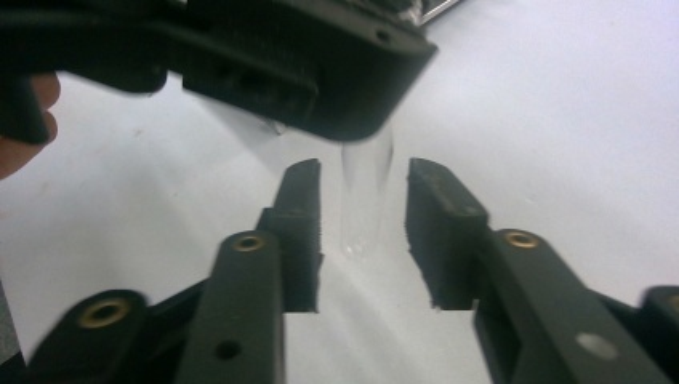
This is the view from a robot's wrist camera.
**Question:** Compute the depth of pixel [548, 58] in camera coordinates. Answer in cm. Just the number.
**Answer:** 25.0

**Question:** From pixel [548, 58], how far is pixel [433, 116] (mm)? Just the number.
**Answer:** 103

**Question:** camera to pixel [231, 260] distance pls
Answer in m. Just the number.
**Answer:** 0.067

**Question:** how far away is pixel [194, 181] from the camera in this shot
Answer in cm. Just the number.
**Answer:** 21.9

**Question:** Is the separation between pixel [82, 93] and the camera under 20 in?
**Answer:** Yep.

